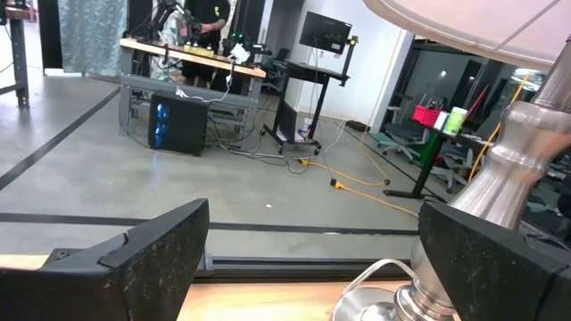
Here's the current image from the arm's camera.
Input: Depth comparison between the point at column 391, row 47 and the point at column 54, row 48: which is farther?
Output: Farther: the point at column 391, row 47
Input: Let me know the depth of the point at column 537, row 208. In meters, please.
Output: Maybe 2.30 m.
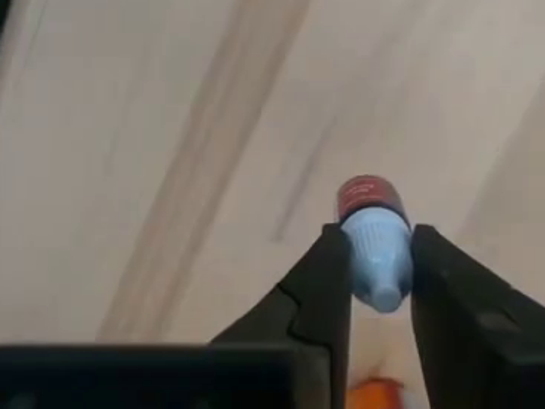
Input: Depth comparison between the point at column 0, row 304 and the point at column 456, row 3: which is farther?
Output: Farther: the point at column 0, row 304
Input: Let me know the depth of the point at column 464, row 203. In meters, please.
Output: Maybe 0.19 m.
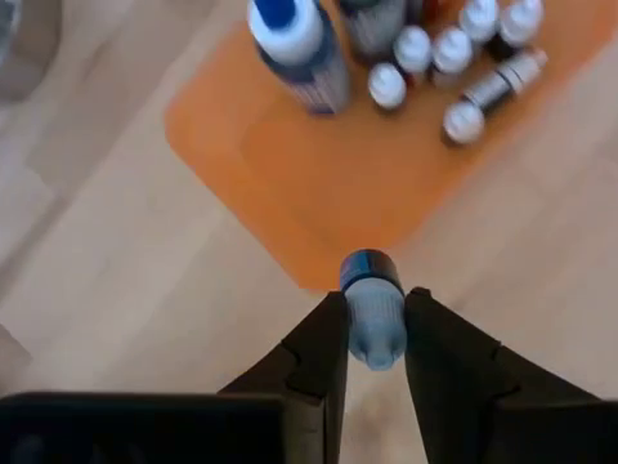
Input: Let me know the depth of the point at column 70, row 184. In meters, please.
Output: Maybe 0.30 m.
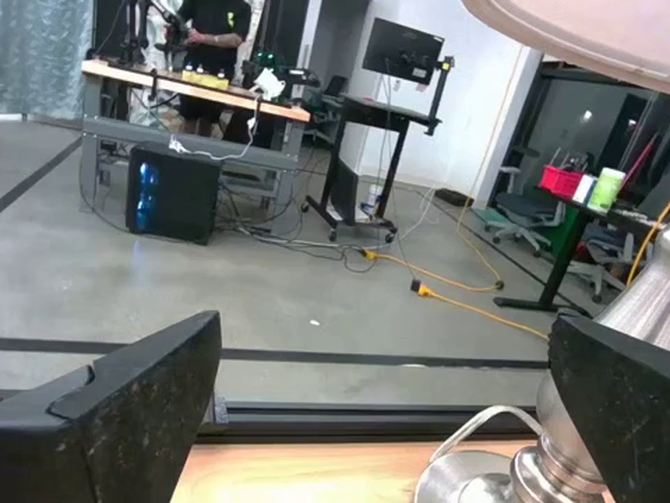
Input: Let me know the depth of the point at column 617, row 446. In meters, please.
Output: Maybe 0.08 m.
